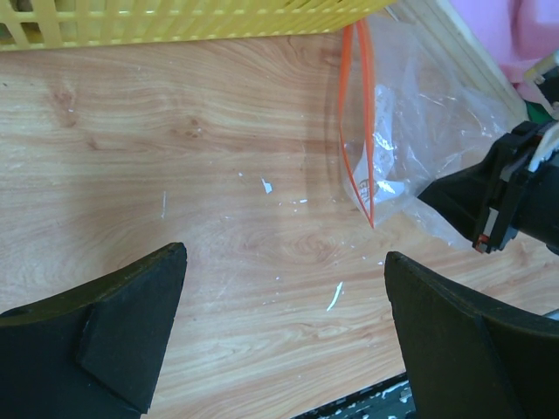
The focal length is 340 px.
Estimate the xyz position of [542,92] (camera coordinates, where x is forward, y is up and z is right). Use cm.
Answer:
(22.1, 7.9, 16.9)

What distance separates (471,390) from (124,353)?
3.53 inches

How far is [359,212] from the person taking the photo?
0.373m

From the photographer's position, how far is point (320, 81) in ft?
1.137

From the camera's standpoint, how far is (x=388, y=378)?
396 millimetres

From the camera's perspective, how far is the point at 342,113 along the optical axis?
1.187 ft

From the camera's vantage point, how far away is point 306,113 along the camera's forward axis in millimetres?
338

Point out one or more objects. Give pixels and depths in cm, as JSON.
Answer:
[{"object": "zip-top bag", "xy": [410, 131], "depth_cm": 40.6}]

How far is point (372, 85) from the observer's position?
0.352m

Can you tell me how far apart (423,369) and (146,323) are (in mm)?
89

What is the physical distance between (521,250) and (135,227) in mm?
579

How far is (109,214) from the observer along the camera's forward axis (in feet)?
0.822

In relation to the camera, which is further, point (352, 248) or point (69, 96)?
point (352, 248)

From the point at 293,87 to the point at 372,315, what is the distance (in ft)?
0.850

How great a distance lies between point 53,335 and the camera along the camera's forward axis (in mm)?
66

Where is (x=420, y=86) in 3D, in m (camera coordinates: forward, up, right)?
(0.424, 0.157, 0.170)

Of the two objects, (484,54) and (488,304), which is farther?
(484,54)

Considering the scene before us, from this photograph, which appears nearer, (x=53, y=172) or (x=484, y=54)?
(x=53, y=172)
